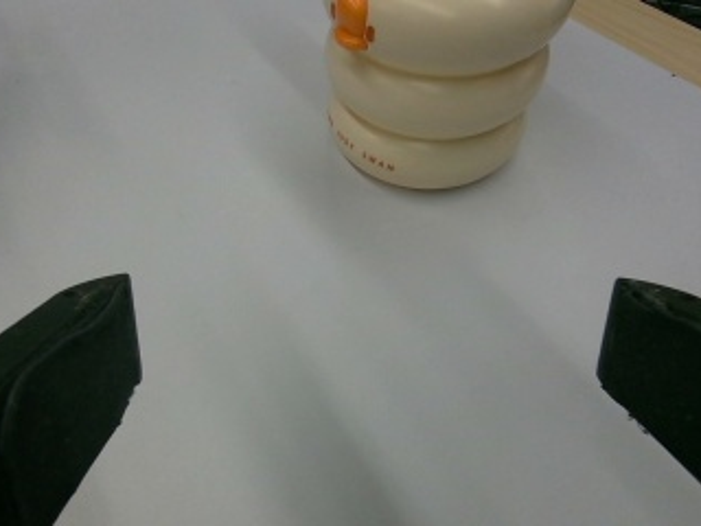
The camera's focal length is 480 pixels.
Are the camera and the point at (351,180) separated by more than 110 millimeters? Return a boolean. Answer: True
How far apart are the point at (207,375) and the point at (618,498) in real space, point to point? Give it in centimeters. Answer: 15.5 centimeters.
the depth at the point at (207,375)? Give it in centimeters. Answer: 18.9 centimeters.
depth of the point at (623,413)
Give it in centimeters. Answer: 18.1 centimeters.
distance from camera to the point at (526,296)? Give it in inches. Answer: 8.3 inches.
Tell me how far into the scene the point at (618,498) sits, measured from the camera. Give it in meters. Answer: 0.165 meters.
